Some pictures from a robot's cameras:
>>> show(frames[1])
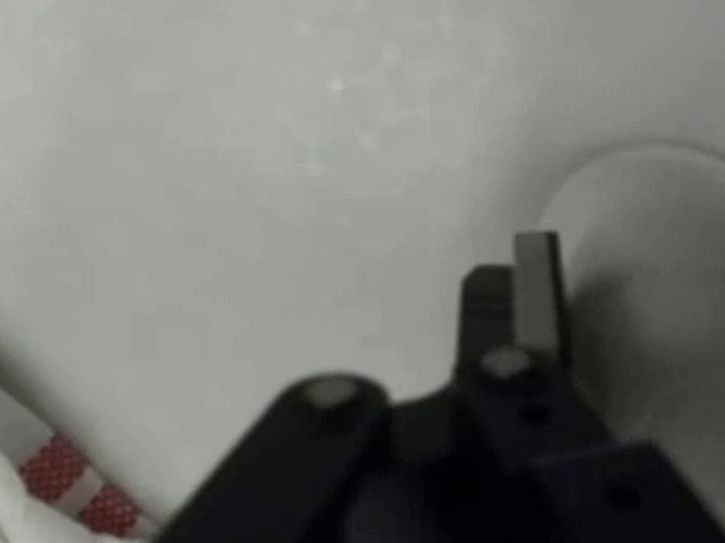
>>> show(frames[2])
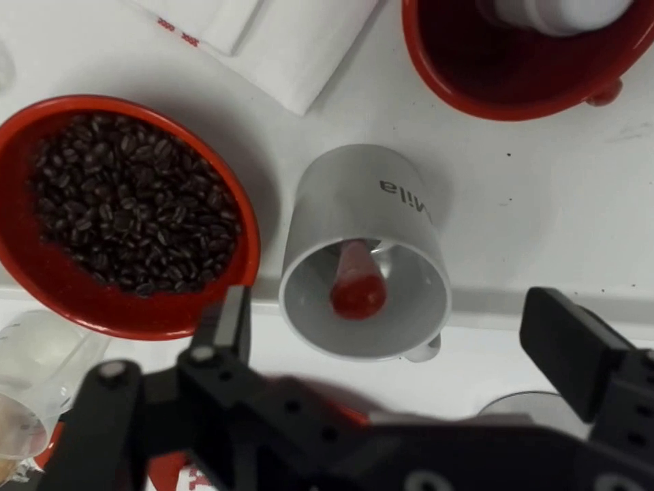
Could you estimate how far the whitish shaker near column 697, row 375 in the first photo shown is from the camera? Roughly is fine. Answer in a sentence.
Seen from the camera, the whitish shaker near column 697, row 375 in the first photo shown lies at a depth of 141 millimeters.
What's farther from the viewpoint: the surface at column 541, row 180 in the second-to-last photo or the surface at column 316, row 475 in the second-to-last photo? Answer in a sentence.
For the surface at column 541, row 180 in the second-to-last photo versus the surface at column 316, row 475 in the second-to-last photo, the deeper object is the surface at column 541, row 180 in the second-to-last photo.
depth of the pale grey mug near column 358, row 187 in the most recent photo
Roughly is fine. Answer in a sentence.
The range from the camera to the pale grey mug near column 358, row 187 in the most recent photo is 253 millimeters.
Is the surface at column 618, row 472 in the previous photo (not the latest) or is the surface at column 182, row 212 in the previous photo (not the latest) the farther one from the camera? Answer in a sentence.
Out of the surface at column 618, row 472 in the previous photo (not the latest) and the surface at column 182, row 212 in the previous photo (not the latest), the one further from the camera is the surface at column 182, row 212 in the previous photo (not the latest).
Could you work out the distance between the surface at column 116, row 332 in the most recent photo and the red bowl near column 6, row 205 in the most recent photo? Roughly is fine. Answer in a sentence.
Measured point to point, the surface at column 116, row 332 in the most recent photo and the red bowl near column 6, row 205 in the most recent photo are 102 millimeters apart.
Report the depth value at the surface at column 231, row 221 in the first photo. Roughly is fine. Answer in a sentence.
The depth at the surface at column 231, row 221 in the first photo is 220 millimeters.
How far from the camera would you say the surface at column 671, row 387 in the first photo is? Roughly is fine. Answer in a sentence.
The surface at column 671, row 387 in the first photo appears at a camera distance of 141 millimeters.
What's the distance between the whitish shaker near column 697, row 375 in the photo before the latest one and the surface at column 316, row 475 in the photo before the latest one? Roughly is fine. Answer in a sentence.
The distance of the whitish shaker near column 697, row 375 in the photo before the latest one from the surface at column 316, row 475 in the photo before the latest one is about 56 millimeters.
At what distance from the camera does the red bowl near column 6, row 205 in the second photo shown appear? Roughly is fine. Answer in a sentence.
The red bowl near column 6, row 205 in the second photo shown has a depth from the camera of 283 millimeters.
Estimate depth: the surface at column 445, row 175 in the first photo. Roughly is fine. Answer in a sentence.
The surface at column 445, row 175 in the first photo appears at a camera distance of 208 millimeters.
